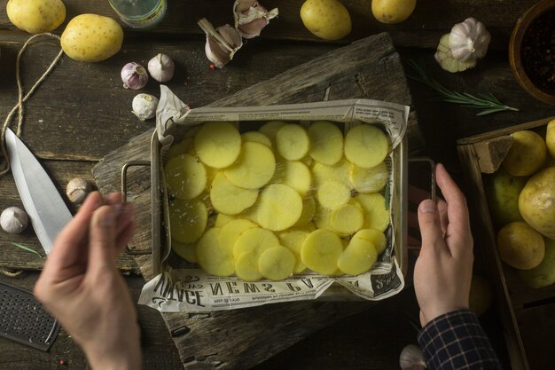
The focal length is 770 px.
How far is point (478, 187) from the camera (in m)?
0.97
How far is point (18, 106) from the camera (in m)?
1.02
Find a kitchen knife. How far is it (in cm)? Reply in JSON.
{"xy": [36, 192], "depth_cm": 100.6}
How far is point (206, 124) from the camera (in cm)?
92.2
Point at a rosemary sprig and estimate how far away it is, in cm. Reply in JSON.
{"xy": [458, 97], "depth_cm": 101.8}
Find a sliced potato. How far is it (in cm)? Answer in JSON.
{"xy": [277, 208], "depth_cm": 94.4}
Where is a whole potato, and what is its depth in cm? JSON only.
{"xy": [91, 38], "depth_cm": 97.1}
